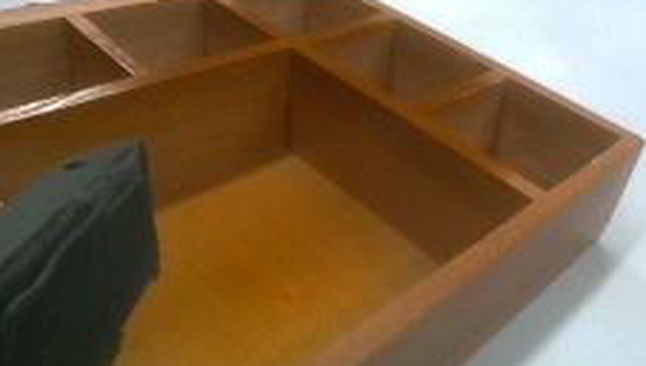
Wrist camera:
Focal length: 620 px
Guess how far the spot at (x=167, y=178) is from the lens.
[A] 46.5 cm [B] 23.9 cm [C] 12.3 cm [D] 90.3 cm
[B]

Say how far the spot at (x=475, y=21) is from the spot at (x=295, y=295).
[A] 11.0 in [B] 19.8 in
[A]

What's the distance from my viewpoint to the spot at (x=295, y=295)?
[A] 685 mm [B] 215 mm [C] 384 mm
[B]

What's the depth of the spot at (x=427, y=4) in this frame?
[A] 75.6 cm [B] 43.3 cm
[B]

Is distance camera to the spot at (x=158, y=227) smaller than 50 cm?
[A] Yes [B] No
[A]

